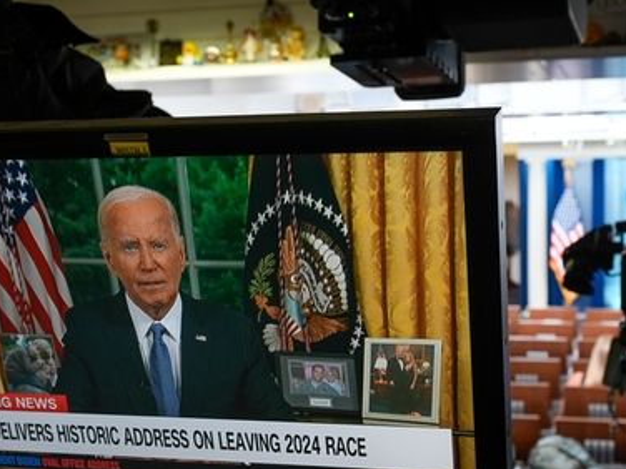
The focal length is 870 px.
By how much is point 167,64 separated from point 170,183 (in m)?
4.05

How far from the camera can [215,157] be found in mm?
1074

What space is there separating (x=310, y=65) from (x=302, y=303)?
368cm

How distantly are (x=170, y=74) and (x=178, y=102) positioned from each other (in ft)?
2.02

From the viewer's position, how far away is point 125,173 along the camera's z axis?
3.66ft

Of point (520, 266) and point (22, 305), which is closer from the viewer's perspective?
point (22, 305)

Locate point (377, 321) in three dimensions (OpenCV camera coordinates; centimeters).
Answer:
(8, 11, 105)

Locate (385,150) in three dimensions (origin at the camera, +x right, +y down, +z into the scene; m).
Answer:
(0.08, -0.10, 1.01)

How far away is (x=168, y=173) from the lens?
1.10 meters

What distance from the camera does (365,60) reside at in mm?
2418

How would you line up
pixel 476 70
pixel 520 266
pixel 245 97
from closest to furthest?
pixel 476 70 → pixel 245 97 → pixel 520 266

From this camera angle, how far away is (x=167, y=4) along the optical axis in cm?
500

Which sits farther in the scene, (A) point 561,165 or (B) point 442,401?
(A) point 561,165

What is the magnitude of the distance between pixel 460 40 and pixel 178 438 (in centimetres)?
174

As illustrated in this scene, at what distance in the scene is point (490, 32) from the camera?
2.39 meters

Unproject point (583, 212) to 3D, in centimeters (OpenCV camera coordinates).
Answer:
(520, -43, 1637)

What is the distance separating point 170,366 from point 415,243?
376 millimetres

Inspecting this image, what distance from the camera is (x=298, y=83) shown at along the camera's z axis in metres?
4.87

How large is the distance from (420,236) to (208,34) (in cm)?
415

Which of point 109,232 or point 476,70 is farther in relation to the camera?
point 476,70

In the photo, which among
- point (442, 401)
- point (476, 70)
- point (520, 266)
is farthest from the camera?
point (520, 266)

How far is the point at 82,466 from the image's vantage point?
4.05 feet

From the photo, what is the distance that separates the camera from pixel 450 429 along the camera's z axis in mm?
1045
